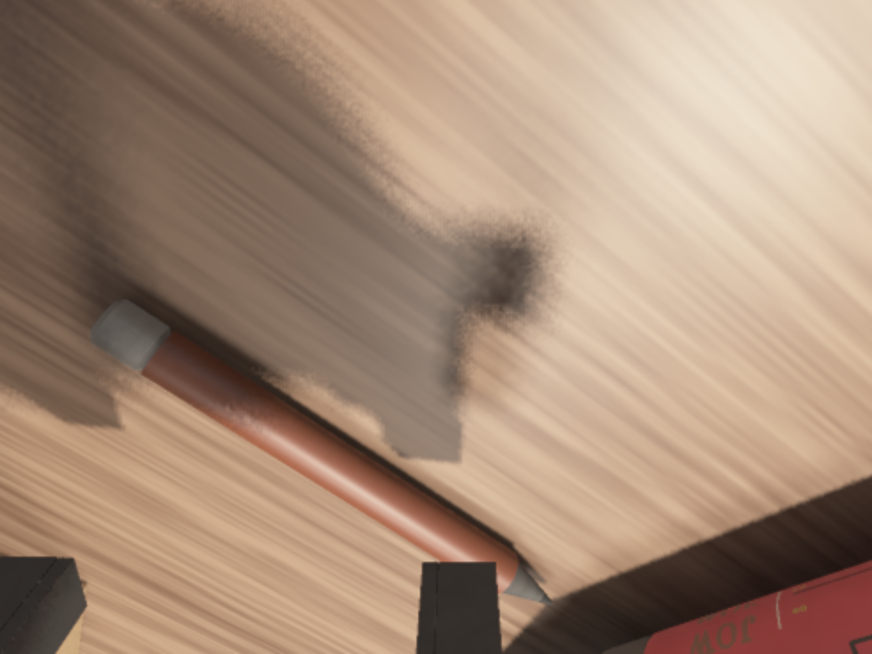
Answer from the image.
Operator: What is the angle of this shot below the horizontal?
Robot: about 56°
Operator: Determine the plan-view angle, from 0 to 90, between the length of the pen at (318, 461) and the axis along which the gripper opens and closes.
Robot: about 38°
